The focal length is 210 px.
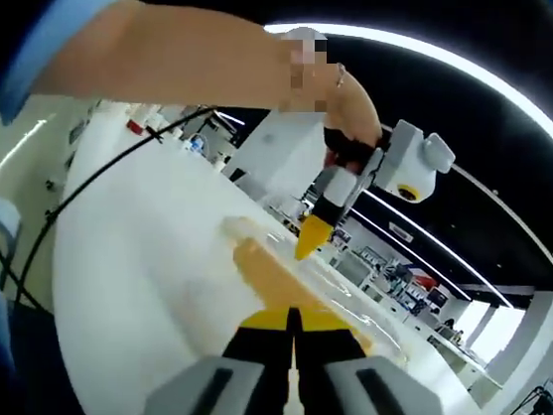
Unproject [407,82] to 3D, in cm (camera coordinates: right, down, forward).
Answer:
(142.3, -143.5, 169.7)

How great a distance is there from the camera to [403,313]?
1.865 m

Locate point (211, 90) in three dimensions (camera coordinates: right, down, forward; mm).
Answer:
(-52, -91, 139)

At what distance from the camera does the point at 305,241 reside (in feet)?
0.656

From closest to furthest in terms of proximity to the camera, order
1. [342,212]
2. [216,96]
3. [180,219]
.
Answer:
[216,96], [342,212], [180,219]

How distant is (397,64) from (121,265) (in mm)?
2567

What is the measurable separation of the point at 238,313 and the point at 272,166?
3.102 meters

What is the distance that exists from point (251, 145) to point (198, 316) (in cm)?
363.6

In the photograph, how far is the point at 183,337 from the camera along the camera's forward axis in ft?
0.356

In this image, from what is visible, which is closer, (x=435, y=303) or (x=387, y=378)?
(x=387, y=378)

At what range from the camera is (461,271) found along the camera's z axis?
341.5 centimetres

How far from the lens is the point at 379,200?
410.4cm

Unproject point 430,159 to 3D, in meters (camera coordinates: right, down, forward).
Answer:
(0.146, -0.049, 0.158)

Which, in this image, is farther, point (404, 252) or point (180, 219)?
point (404, 252)

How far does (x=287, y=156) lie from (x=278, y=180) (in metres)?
0.391

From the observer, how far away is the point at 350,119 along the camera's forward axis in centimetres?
18.0

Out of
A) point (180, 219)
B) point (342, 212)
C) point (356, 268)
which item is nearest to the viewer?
point (342, 212)

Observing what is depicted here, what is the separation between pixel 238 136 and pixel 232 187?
9.486 feet

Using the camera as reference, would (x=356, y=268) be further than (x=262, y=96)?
Yes

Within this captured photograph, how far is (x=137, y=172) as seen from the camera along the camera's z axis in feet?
0.998

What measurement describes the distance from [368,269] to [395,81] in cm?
222.0

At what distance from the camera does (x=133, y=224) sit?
17.8 cm

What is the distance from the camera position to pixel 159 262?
164mm
